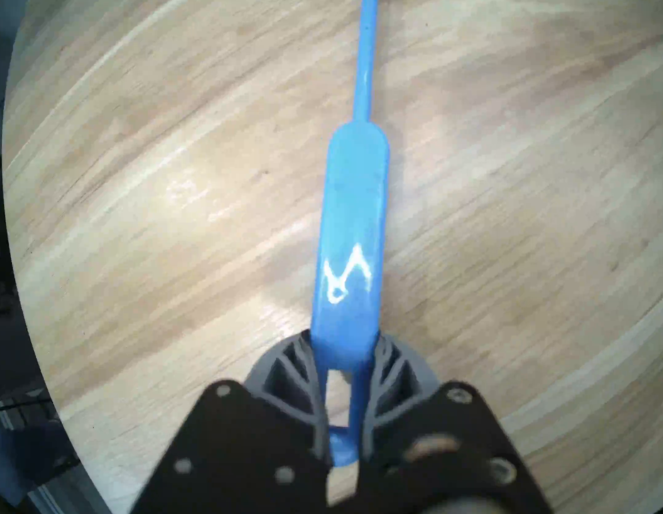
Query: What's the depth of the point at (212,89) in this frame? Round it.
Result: 13 cm
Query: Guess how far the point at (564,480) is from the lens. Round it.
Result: 11 cm
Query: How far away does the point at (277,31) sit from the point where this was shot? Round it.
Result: 13 cm
